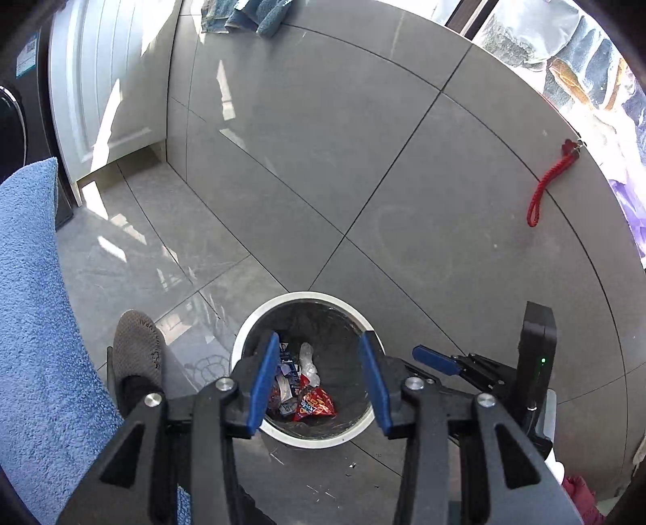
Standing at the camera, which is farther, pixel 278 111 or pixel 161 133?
pixel 161 133

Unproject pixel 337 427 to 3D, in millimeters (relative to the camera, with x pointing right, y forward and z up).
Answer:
(29, 337, -246)

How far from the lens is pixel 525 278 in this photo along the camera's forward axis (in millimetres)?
264

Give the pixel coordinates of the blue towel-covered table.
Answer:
(28,323)

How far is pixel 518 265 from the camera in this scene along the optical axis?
265 mm

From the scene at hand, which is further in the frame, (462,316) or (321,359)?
(321,359)

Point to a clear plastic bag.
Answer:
(309, 364)

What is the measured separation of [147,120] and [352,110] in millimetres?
746

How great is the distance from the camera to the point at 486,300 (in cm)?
32.7

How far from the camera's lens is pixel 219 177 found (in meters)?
0.615

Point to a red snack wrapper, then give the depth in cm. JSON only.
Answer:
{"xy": [313, 404], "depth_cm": 41.7}

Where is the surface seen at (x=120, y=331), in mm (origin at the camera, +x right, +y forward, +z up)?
(-432, 399, -128)

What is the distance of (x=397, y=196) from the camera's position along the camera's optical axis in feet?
1.118

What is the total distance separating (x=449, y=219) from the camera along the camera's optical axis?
1.005 feet

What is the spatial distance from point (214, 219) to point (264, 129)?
1.347 ft

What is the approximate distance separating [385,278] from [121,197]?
2.942 ft

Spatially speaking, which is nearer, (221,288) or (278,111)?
(278,111)

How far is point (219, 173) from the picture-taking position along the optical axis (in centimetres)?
60.8

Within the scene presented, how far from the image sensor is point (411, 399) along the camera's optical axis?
0.071 m

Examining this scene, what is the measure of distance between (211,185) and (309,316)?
0.509m
